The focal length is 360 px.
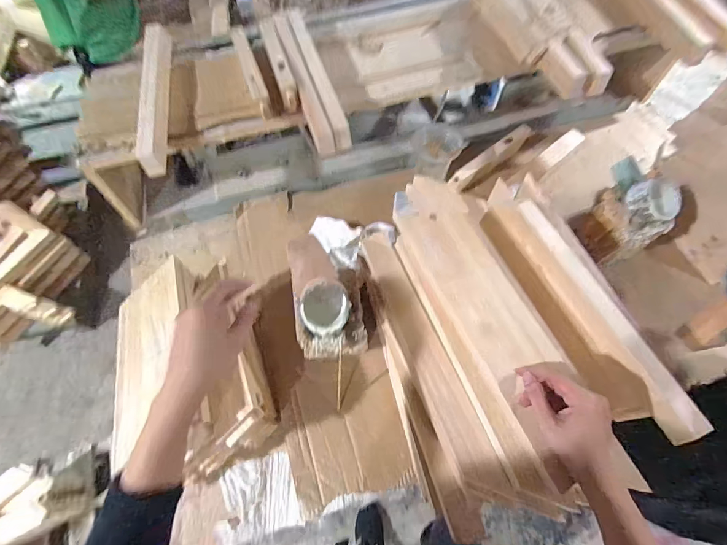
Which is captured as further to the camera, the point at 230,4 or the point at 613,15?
the point at 230,4

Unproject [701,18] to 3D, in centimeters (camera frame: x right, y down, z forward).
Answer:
(68.4, -51.4, 73.4)

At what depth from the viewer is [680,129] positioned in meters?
0.73

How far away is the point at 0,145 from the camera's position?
4.471 feet

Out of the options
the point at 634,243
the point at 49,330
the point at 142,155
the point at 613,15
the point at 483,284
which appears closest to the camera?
the point at 483,284

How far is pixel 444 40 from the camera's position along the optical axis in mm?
784

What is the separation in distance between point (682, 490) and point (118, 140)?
1170 mm

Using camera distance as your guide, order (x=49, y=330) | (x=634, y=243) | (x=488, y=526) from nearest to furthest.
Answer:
(x=634, y=243) < (x=488, y=526) < (x=49, y=330)

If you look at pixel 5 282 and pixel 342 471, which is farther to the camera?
pixel 5 282

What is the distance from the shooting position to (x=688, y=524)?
1.901 feet

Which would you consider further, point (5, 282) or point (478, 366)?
point (5, 282)

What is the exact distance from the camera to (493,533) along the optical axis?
1.17 meters

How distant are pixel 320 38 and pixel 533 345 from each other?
786 mm

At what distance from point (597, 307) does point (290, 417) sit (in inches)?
21.88

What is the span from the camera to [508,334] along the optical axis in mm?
509

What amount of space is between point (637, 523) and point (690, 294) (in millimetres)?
584

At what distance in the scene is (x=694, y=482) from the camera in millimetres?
585

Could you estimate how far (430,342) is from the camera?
563 millimetres

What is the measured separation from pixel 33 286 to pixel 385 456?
4.486ft

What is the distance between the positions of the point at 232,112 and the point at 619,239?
843 mm

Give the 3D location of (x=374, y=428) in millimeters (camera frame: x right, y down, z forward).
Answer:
(21, 301, 697)

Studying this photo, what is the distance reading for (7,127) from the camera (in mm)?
1390

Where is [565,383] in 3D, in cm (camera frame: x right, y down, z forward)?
(24.0, 13.2, 43.1)
